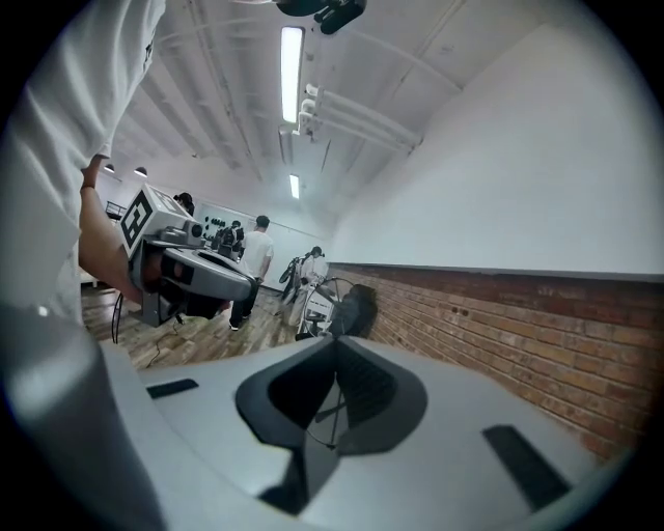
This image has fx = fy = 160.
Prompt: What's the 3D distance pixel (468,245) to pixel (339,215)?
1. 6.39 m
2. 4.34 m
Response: 2.

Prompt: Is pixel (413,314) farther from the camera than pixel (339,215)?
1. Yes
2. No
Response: 2.

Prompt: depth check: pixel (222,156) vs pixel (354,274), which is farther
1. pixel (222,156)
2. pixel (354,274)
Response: 1.

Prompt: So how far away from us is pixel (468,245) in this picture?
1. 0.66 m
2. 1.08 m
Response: 1.

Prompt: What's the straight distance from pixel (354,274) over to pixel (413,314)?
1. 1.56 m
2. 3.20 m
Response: 1.

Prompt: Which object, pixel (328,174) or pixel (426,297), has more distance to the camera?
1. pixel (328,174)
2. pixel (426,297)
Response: 1.

